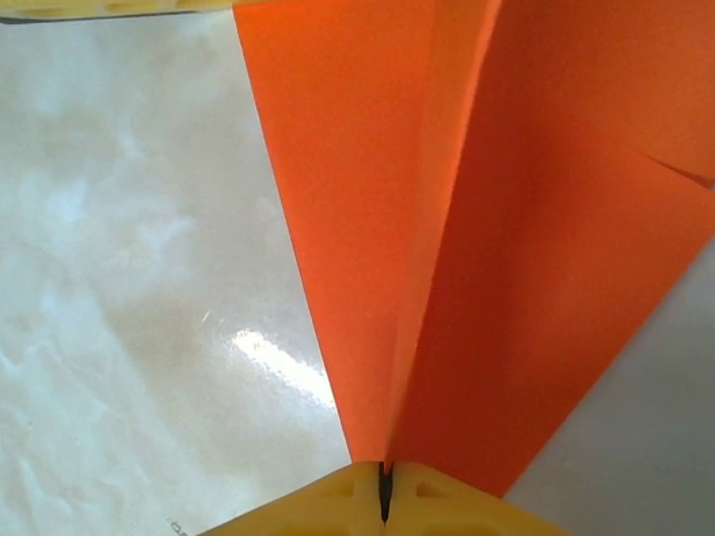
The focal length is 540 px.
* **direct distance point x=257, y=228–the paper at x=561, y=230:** 5.9 cm
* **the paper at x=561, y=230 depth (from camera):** 8.4 cm
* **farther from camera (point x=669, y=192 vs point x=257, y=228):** point x=257, y=228
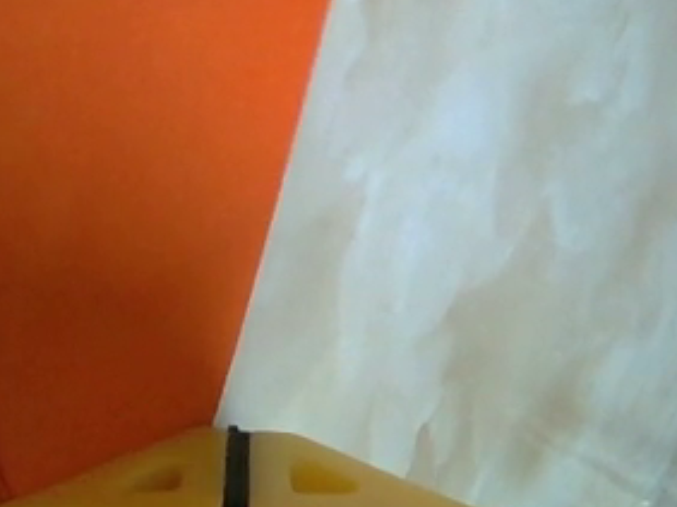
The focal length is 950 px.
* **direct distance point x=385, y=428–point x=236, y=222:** 5.2 cm
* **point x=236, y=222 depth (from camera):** 8.2 cm
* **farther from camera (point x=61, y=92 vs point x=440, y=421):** point x=440, y=421
